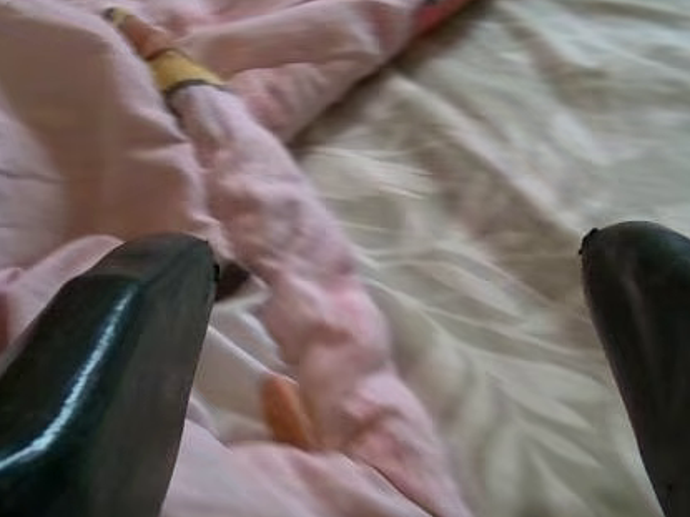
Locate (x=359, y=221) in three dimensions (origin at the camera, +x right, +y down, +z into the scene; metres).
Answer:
(0.006, -0.016, 0.294)

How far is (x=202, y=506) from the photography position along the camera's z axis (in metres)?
0.164

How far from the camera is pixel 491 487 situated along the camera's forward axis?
0.682ft

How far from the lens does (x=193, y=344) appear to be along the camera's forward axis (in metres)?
0.098

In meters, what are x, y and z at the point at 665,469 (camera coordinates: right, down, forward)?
(0.039, 0.026, 0.080)

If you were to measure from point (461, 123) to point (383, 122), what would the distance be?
41mm

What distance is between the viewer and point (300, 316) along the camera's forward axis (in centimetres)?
21.6

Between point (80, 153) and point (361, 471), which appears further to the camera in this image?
point (80, 153)

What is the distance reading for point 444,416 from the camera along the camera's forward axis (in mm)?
222

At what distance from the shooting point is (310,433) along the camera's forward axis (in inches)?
7.64

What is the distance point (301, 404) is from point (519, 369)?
8.5cm

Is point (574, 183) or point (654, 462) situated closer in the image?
point (654, 462)

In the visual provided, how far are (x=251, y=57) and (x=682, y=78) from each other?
251 millimetres

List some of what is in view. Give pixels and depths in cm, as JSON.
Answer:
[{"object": "beige sheet", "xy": [644, 138], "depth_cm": 33.9}]

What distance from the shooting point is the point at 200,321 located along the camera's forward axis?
4.03 inches

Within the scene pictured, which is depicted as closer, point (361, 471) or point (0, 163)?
point (361, 471)

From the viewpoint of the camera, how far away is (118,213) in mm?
231

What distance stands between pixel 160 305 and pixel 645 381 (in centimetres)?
6.1
